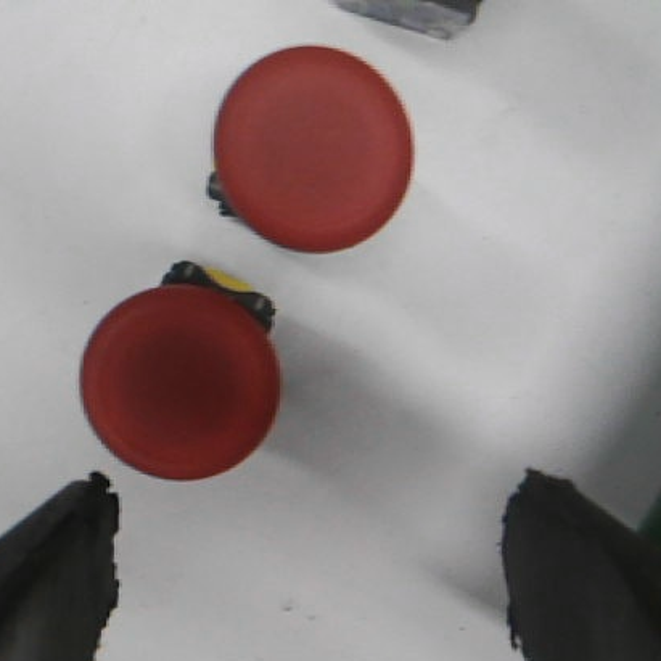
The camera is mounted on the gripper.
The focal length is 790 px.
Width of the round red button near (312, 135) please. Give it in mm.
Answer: ~37 millimeters
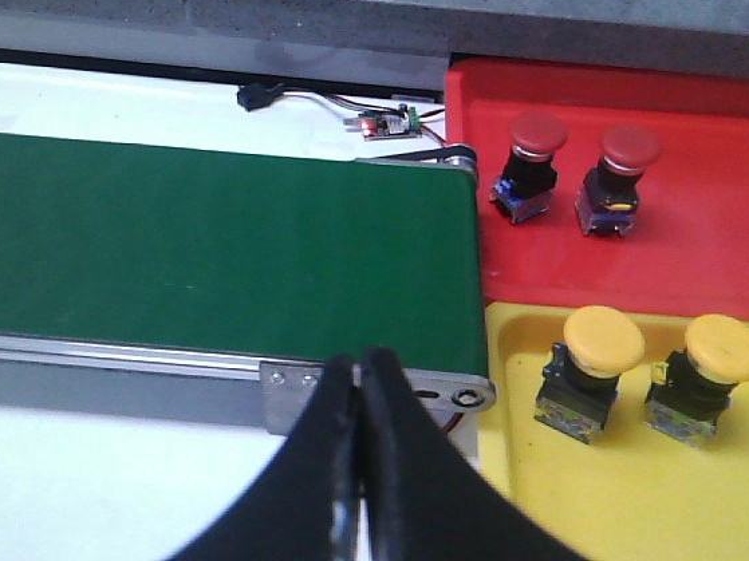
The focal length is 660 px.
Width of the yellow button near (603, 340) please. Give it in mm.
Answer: ~35 millimeters
